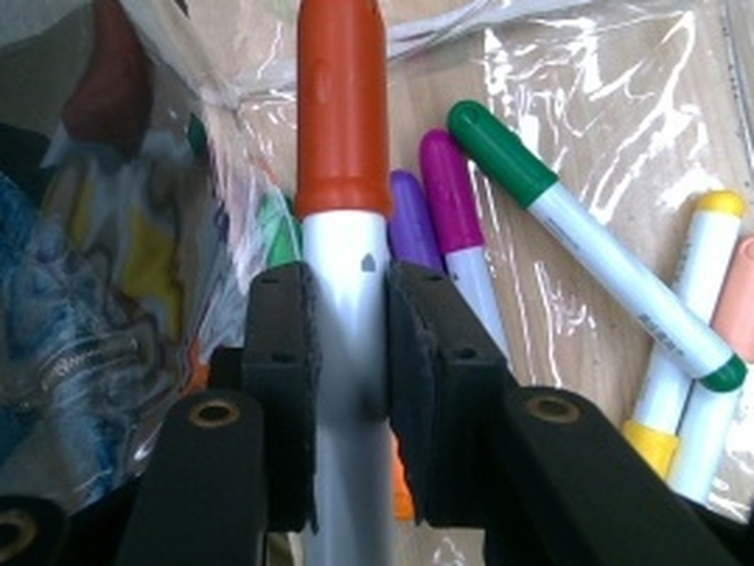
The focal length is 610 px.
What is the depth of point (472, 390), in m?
0.075
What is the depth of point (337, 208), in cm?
10.9
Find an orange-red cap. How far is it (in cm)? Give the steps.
Location: (343, 102)
Opposite edges: (298, 92), (385, 92)
Span in pixels = 385 - 298 = 87 px
Actual span ~ 1.7 cm
Distance from the camera = focal length * actual span / span in pixels = 610 * 1.7 / 87 = 11.9 cm
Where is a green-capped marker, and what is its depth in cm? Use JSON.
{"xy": [598, 250], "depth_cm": 21.3}
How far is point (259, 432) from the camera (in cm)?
6.8
